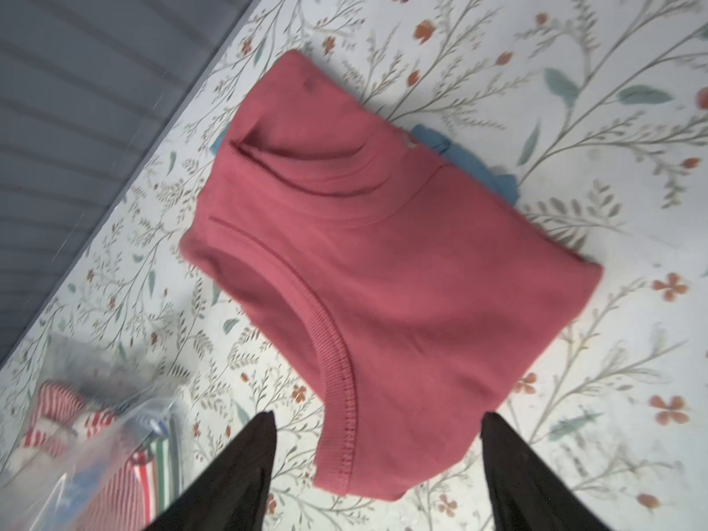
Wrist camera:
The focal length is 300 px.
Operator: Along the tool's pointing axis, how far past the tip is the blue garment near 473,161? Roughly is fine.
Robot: Along the gripper's pointing direction, the blue garment near 473,161 lies ahead of the fingertips by 5 in.
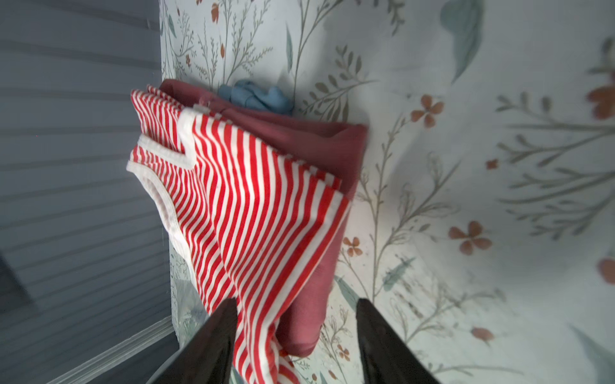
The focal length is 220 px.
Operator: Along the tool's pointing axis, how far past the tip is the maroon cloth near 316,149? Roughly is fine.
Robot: Along the gripper's pointing direction, the maroon cloth near 316,149 lies ahead of the fingertips by 2 in.
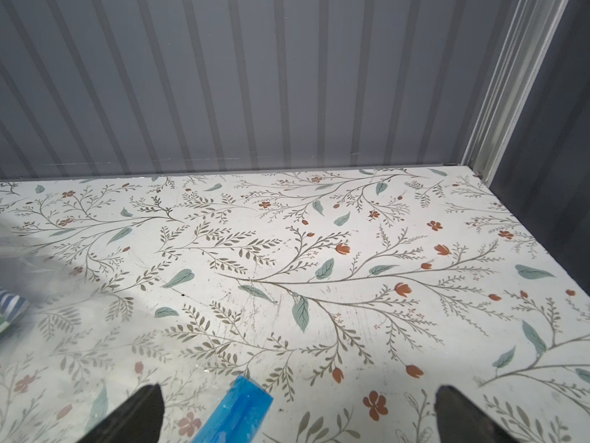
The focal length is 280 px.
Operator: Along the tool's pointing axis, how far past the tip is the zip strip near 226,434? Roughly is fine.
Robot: Along the gripper's pointing direction, the zip strip near 226,434 lies ahead of the fingertips by 2 in.
